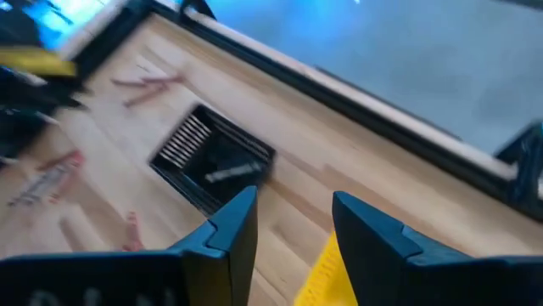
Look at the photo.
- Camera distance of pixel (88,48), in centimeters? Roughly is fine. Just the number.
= 59
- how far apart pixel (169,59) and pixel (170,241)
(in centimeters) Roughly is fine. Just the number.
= 34
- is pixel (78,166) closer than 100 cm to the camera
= Yes.
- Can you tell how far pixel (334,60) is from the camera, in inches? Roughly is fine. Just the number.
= 58
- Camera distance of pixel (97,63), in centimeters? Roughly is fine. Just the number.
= 58
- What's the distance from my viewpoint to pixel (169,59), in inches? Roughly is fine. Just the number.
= 21
